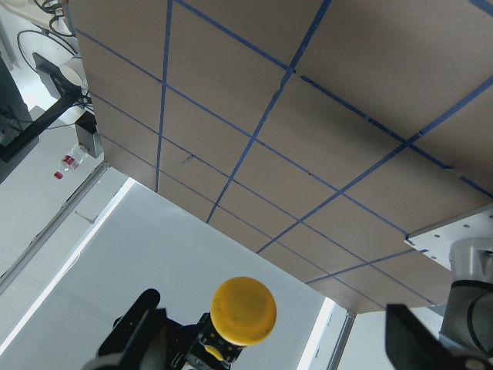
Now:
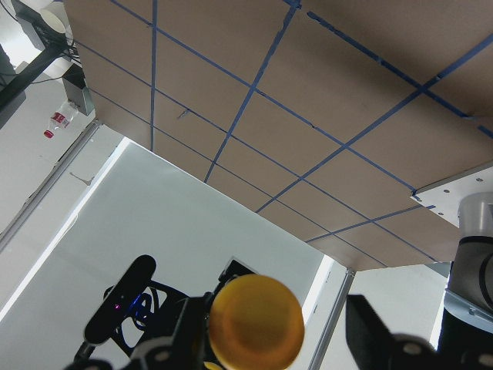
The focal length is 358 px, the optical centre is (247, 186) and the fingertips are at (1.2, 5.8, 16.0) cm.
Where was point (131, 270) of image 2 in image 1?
[138, 301]
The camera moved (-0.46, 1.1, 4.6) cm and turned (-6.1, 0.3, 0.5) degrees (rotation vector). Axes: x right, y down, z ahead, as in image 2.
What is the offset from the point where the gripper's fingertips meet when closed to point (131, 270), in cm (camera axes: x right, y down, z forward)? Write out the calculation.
Match in image 1: (138, 301)
Lens distortion: small
Without the rotation = (138, 301) rotated by (6.1, -0.3, -0.5) degrees = (140, 261)
Shift in x = 140 - 131 = 9 px, too small to triangulate
Depth ≈ 33.5 cm
Right of the camera = (x - centre x) × depth / focal length = (131 - 247) × 33.5 / 358 = -10.9 cm
Down from the camera = (y - centre y) × depth / focal length = (270 - 186) × 33.5 / 358 = 7.9 cm
From the fingertips = (right, down, depth) - fingertips = (-10.9, 7.9, 33.5) - (1.2, 5.8, 16.0) = (-12.1, 2.1, 17.5) cm
Between the fingers? no
